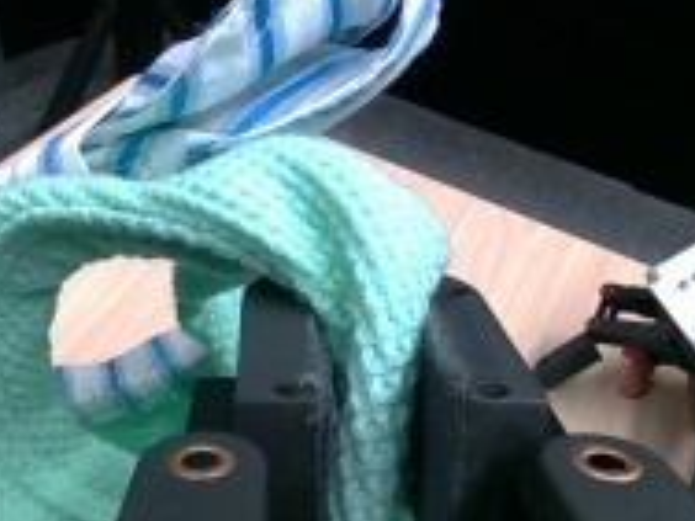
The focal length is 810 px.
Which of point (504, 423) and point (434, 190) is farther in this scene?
point (434, 190)

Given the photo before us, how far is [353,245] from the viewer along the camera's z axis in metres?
0.10

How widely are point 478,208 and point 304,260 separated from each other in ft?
1.74

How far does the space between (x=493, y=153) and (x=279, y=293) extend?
184.6 centimetres

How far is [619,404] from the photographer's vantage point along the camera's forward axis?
1.626ft

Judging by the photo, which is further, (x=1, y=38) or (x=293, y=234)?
(x=1, y=38)

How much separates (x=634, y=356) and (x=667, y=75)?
925 millimetres

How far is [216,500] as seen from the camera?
6.4 cm

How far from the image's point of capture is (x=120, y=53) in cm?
177.6

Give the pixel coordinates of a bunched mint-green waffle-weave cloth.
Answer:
(57,397)

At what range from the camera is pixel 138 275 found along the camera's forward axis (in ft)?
1.68

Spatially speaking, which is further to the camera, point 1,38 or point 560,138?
point 1,38

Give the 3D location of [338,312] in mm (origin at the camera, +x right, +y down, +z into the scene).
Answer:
(-1, 6, 96)

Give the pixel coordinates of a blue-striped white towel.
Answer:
[275, 46]

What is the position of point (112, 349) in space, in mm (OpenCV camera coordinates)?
(-140, 53, 466)

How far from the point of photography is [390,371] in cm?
9.2

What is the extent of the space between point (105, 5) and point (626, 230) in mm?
1193

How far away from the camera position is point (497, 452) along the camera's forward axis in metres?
0.08

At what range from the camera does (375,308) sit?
0.09 metres
